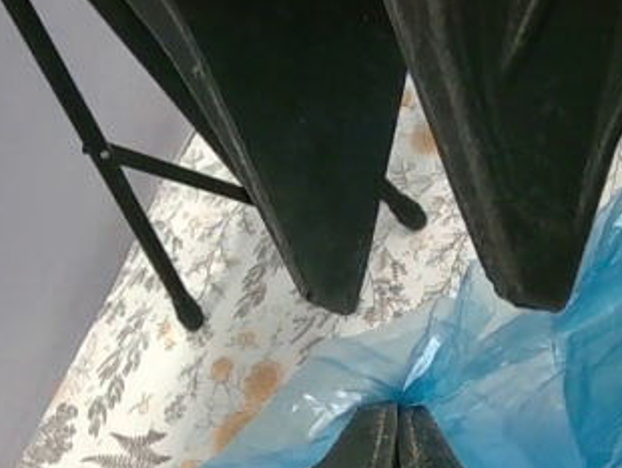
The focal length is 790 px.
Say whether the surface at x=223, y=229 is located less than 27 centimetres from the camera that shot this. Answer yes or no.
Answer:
no
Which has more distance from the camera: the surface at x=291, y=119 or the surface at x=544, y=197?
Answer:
the surface at x=291, y=119
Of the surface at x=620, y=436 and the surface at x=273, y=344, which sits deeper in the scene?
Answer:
the surface at x=273, y=344
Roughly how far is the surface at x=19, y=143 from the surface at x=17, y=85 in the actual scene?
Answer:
4.1 centimetres
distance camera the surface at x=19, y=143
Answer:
61.1 centimetres
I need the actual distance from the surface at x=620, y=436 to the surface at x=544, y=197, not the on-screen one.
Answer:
6.7 centimetres
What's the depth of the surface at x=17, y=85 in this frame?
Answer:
60.8 centimetres
